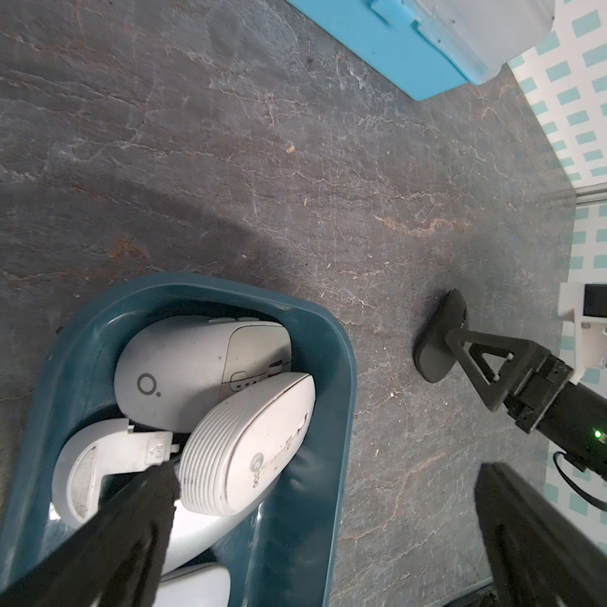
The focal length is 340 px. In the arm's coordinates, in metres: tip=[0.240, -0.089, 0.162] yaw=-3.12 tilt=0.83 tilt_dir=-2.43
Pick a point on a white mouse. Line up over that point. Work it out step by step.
White mouse: at (189, 361)
Going straight down, the gripper lands at: (182, 399)
Offset right in the picture ≈ 0.002 m
Offset up in the picture ≈ 0.019 m
Picture right, in the arm's axes = (cos(yaw), sin(yaw)) = (cos(-3.12), sin(-3.12)) = (-1.000, -0.022)
Picture up, in the arm's axes = (-sin(yaw), cos(yaw)) = (0.022, -1.000)
Move = offset right * picture right + offset up * picture up = 0.002 * (-1.000, -0.022) + 0.019 * (0.022, -1.000) = (-0.002, -0.019) m
Target = tip + move = (0.240, -0.089) + (-0.002, -0.019) = (0.238, -0.108) m
Length of the move = sqrt((-0.002)^2 + (-0.019)^2) = 0.019 m
Lined up before moving (within 0.02 m)? 0.019 < 0.02, so yes
